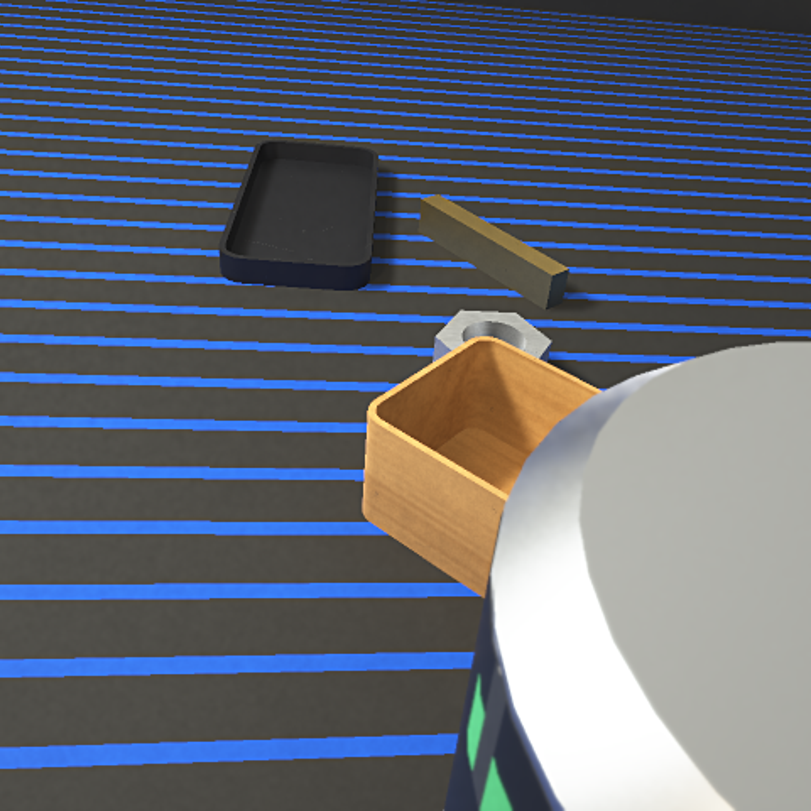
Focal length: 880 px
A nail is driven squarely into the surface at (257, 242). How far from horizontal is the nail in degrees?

90 degrees

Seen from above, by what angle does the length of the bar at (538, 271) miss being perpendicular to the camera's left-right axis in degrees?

43 degrees

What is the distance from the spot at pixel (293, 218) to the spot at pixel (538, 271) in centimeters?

10.6 cm

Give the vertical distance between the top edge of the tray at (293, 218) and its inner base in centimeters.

0.8 cm

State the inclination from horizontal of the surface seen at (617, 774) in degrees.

45 degrees

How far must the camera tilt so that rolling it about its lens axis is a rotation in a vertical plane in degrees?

38 degrees

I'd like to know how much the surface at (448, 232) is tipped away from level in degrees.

90 degrees

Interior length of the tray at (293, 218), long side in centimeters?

10.8 cm

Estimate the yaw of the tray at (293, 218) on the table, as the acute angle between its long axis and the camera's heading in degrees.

3 degrees

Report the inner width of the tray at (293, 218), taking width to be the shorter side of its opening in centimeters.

5.1 cm

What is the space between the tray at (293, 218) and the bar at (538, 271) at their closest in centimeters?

1.8 cm

